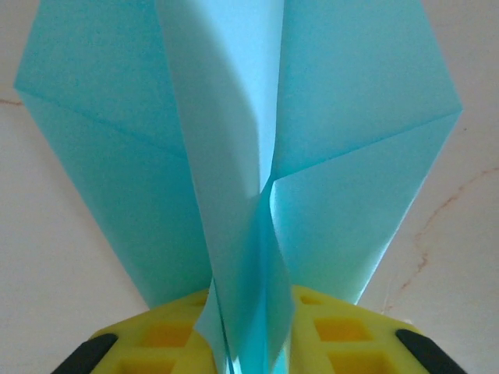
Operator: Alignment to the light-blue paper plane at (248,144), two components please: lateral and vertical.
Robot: 0.2cm to the left, 4.4cm up.
